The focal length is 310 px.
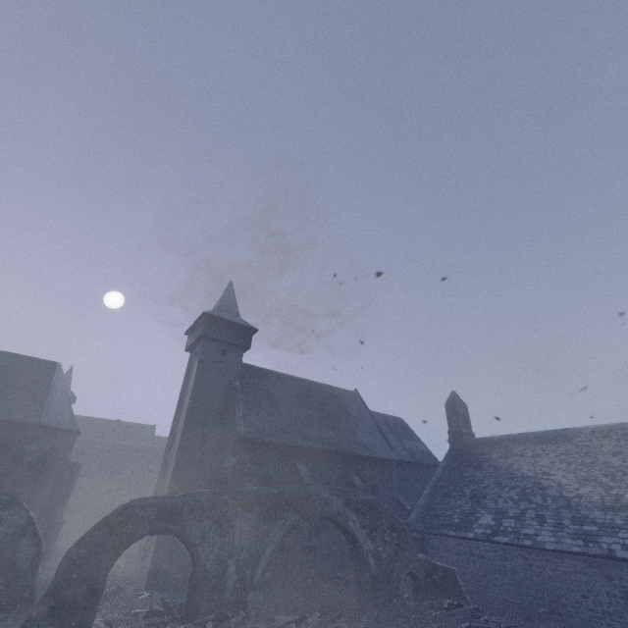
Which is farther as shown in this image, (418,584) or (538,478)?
(538,478)

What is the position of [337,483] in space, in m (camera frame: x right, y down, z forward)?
(1.52, 11.19, 20.75)

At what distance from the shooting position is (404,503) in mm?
22250

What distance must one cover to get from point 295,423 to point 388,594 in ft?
33.2

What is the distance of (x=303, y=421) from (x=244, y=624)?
1162 cm

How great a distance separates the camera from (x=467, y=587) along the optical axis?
1709 cm

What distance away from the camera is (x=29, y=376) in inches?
857

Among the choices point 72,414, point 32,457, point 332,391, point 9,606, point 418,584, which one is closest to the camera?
point 9,606

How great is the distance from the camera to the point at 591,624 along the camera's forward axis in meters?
13.1

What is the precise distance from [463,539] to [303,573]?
9248 millimetres

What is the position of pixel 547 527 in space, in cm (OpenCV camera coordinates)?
(1165, 1067, 1570)

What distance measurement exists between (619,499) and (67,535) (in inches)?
1604

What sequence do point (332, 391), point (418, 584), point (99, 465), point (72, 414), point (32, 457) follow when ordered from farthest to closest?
point (99, 465) → point (332, 391) → point (72, 414) → point (32, 457) → point (418, 584)

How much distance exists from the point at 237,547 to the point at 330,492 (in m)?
4.82

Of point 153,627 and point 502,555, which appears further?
point 502,555

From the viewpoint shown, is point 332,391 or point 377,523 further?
point 332,391

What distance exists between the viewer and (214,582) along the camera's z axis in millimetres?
11711

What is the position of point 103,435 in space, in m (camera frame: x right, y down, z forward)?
(-31.19, 17.96, 46.53)

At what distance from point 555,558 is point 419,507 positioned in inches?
329

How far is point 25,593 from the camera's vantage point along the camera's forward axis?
33.0 feet

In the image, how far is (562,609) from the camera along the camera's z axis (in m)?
13.9

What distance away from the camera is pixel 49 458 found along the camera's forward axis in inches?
801

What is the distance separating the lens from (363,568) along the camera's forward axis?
14.8 metres
